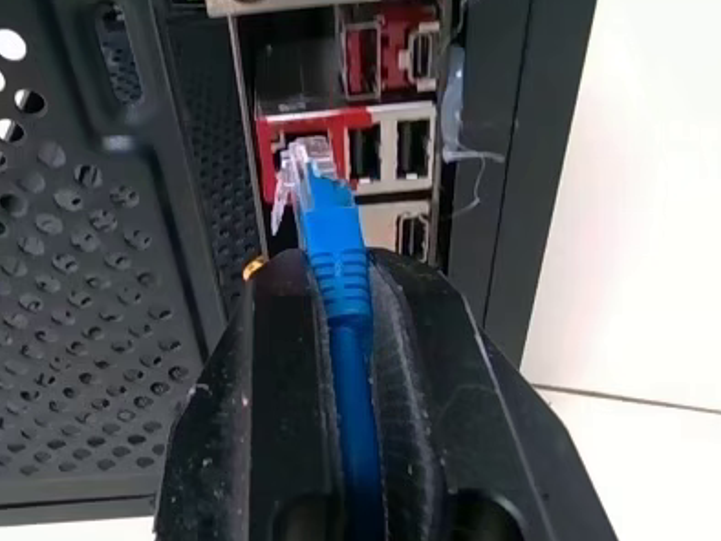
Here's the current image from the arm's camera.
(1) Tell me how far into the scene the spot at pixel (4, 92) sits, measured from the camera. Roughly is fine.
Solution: around 109mm
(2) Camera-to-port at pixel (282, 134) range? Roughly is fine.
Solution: around 129mm
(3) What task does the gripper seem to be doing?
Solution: It seems to be plugging a network cable into a port or pulling it out.
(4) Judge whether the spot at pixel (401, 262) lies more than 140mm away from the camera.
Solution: nope
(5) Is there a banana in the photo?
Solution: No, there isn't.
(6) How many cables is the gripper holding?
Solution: One cable.
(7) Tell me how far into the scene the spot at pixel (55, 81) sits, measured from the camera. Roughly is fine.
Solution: around 111mm
